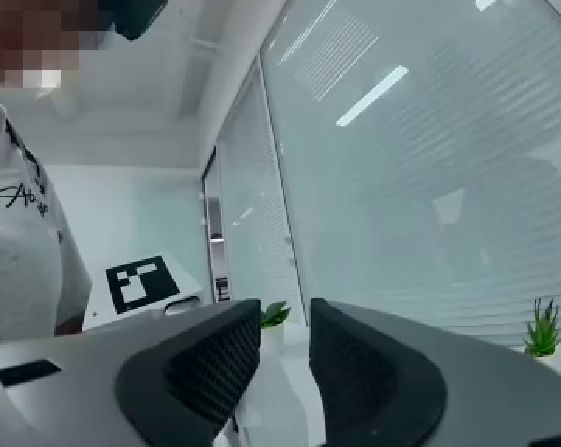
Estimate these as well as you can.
**Question:** Between point (369,92) and the small plant located at (271,315), what's closest to the camera?
**Answer:** Point (369,92)

**Question:** distance from the small plant located at (271,315) to point (277,151) in cm?
**Answer:** 74.0 cm

**Question:** Please identify which of point (271,384) and point (117,106) is nearest the camera.
**Answer:** Point (271,384)

**Question:** At what distance from the camera does point (302,187) appear in cm?
**Answer:** 93.6 cm

**Question:** How far is point (378,0) beyond point (101,326) as seen from the camera in cm?
**Answer:** 34.2 cm

**Question:** Find the distance between point (277,151) and the camera. Answer in cm.
**Answer:** 109.3 cm

**Question:** How much distance lies between point (302,187) and point (117,106), point to point in cm?
**Answer:** 331.2 cm

